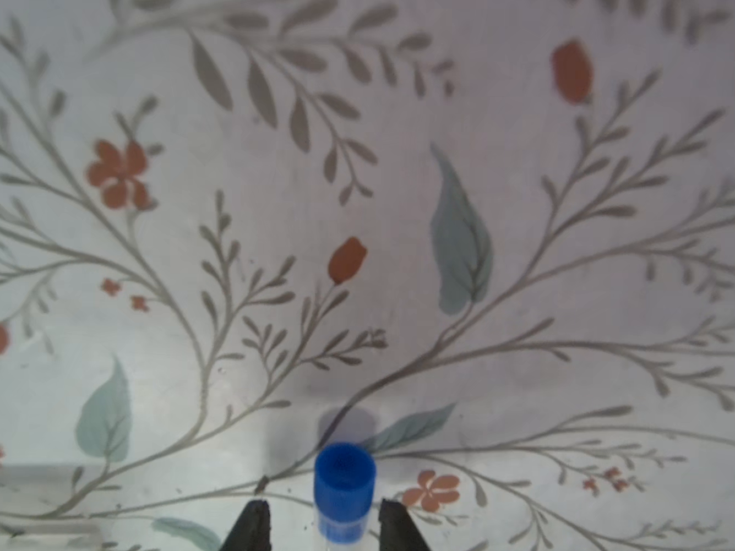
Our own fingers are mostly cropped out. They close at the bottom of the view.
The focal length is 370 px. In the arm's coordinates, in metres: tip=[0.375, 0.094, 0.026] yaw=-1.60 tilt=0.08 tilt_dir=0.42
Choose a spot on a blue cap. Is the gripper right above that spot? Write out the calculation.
Blue cap: at (345, 467)
Going straight down, the gripper lands at: (320, 514)
Error right in the image ≈ 0.007 m
Error up in the image ≈ 0.014 m
Image right, in the arm's axes = (cos(yaw), sin(yaw)) = (cos(-1.60), sin(-1.60)) = (-0.029, -1.000)
Image up, in the arm's axes = (-sin(yaw), cos(yaw)) = (1.000, -0.029)
Move = error right * image right + error up * image up = 0.007 * (-0.029, -1.000) + 0.014 * (1.000, -0.029) = (0.014, -0.007) m
New position = tip + move = (0.375, 0.094) + (0.014, -0.007) = (0.389, 0.087) m
Distance to move = sqrt(0.014^2 + (-0.007)^2) = 0.016 m
Lined up (within 0.02 m)? 0.016 < 0.02, so yes
